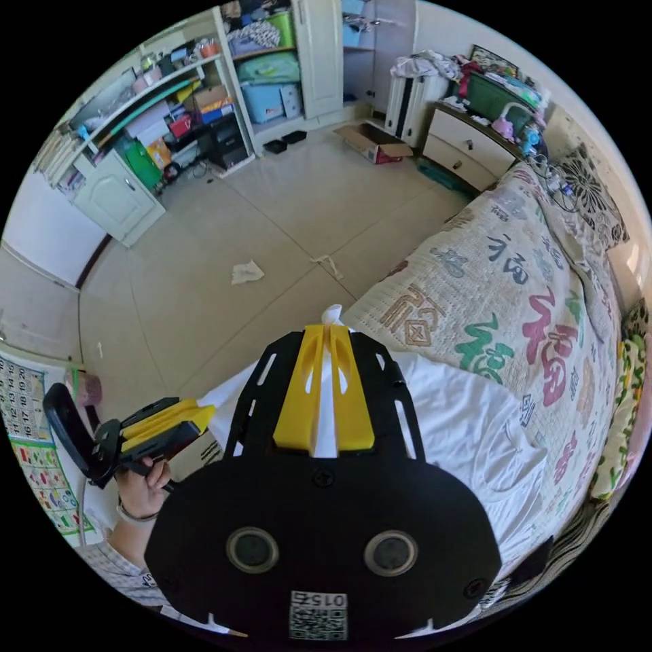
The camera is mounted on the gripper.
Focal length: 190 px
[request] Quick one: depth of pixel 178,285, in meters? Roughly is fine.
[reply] 0.78 m
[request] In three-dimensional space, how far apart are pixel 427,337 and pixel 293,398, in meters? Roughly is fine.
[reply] 0.21 m
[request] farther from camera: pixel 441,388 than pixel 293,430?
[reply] Yes
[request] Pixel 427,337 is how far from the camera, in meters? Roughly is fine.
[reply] 0.22 m
